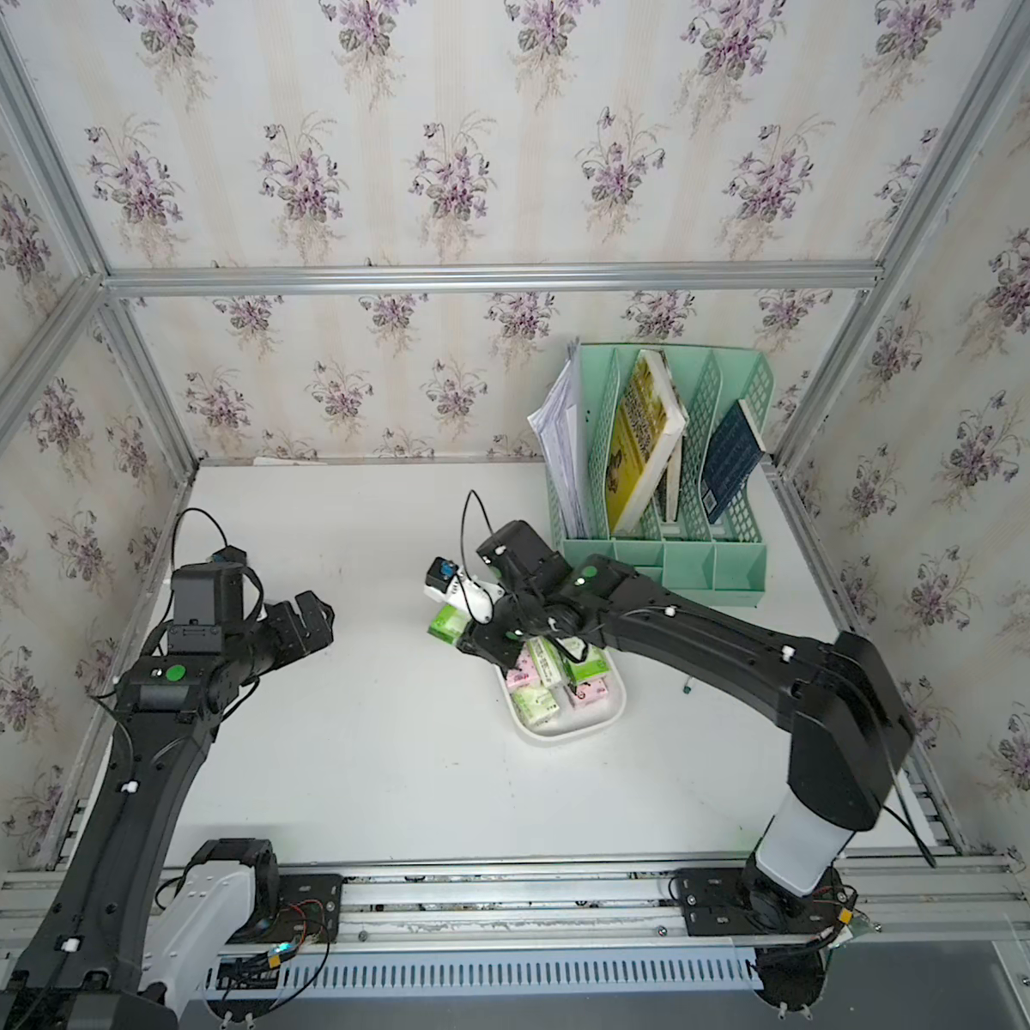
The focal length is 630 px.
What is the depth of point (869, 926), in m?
0.714
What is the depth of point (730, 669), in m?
0.500
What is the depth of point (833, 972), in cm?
71.3
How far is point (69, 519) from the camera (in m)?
0.921
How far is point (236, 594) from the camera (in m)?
0.608
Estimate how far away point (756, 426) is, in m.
1.020
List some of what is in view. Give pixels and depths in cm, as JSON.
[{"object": "green tissue pack", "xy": [535, 703], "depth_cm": 88.5}, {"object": "yellow book", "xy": [651, 419], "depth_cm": 96.1}, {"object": "mint green desk organizer", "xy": [679, 536], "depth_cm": 111.6}, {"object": "white paper stack", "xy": [557, 420], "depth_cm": 87.9}, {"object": "dark blue notebook", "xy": [735, 451], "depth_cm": 106.1}]
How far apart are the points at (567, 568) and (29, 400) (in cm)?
68.5
